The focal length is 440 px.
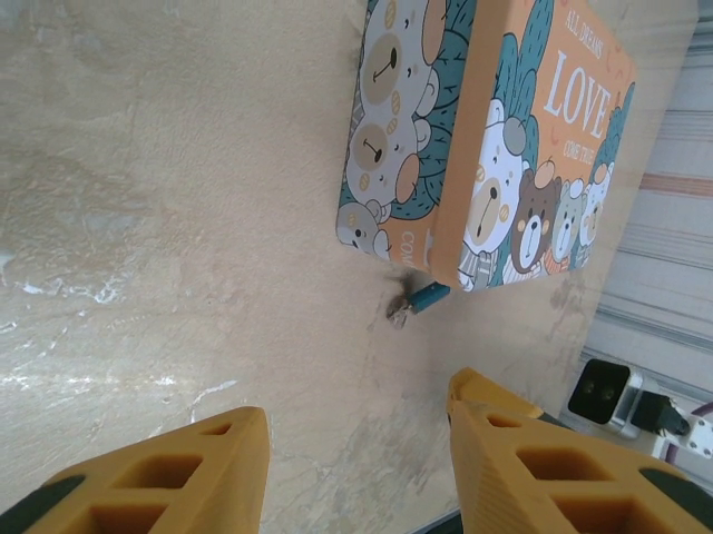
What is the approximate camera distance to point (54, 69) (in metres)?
0.122

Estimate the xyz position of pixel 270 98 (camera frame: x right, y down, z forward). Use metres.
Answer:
(-0.033, -0.066, 0.173)

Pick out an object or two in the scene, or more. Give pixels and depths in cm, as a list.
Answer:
- bear-print box [480,134]: 15.8 cm

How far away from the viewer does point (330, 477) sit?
272mm

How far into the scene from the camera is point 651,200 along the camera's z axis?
690 mm

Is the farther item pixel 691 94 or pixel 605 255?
pixel 691 94

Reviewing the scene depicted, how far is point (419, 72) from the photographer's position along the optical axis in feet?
0.583

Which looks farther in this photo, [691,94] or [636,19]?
[691,94]

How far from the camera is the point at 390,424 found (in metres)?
0.307

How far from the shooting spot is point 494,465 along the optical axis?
0.219 feet

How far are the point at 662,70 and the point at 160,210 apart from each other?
0.681 meters

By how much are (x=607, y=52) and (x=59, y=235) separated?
259mm

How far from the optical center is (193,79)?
0.151 m

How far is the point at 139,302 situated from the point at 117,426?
0.163 ft

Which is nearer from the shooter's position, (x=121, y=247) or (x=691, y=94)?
(x=121, y=247)

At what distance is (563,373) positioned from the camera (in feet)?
2.007

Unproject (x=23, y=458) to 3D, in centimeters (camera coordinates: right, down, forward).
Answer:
(-10.9, 6.5, 14.3)

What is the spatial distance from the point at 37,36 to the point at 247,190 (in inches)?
3.18
